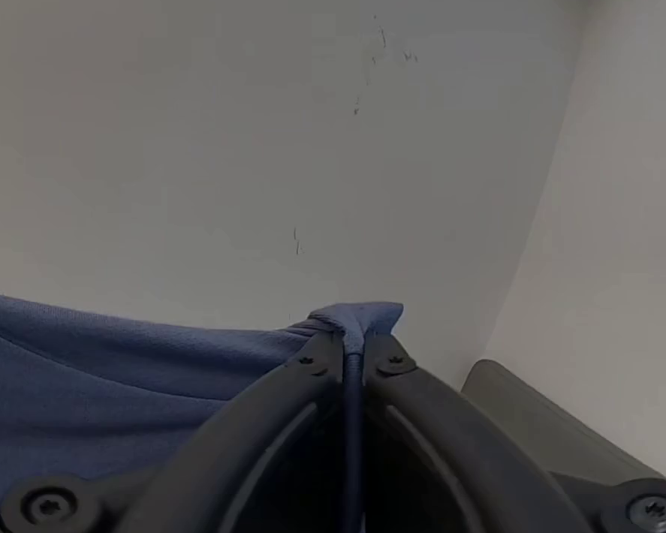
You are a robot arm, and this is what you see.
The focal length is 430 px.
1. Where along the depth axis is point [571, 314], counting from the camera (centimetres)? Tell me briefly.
I'd estimate 101.4 centimetres.
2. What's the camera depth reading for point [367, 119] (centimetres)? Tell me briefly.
Around 111.5 centimetres.
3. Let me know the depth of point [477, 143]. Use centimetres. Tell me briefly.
Maybe 118.1 centimetres.
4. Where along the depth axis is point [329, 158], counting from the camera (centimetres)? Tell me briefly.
112.0 centimetres.
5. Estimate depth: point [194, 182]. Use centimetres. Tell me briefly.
I'd estimate 107.5 centimetres.
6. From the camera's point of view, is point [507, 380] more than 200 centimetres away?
No
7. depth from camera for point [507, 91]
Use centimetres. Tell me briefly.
The camera is 116.5 centimetres from point [507, 91].
